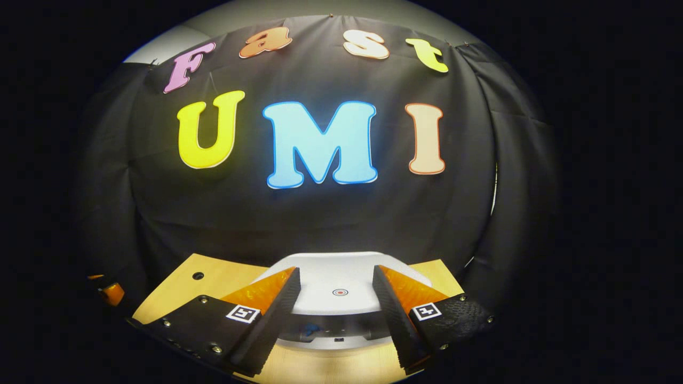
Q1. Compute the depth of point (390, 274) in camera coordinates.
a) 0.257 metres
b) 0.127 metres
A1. b)

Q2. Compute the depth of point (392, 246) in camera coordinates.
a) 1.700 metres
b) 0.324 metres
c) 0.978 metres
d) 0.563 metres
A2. d)

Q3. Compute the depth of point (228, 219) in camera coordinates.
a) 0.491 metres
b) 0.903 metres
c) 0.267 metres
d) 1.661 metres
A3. a)

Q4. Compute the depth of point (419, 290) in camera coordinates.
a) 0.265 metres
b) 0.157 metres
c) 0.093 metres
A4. c)

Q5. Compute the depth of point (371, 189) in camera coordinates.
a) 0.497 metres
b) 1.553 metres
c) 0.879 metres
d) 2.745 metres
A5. a)

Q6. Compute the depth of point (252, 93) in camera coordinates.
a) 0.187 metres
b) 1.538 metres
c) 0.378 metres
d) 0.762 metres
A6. c)

